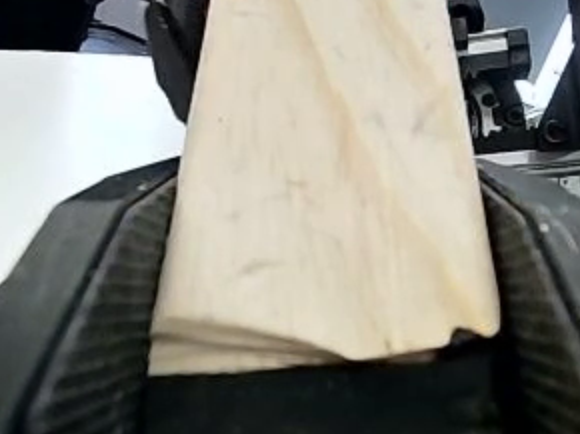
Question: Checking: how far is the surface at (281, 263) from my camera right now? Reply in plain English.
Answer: The depth is 3 in.

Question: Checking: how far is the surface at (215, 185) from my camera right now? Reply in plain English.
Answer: The depth is 3 in.

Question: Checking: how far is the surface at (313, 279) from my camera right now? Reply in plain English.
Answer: The depth is 3 in.

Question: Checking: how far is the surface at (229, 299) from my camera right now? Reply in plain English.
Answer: The depth is 3 in.

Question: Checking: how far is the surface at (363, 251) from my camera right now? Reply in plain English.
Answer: The depth is 3 in.

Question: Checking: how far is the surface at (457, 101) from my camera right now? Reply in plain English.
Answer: The depth is 3 in.

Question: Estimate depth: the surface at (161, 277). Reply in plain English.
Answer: About 3 in.

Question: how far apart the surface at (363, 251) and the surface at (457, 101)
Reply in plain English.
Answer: Around 1 in.

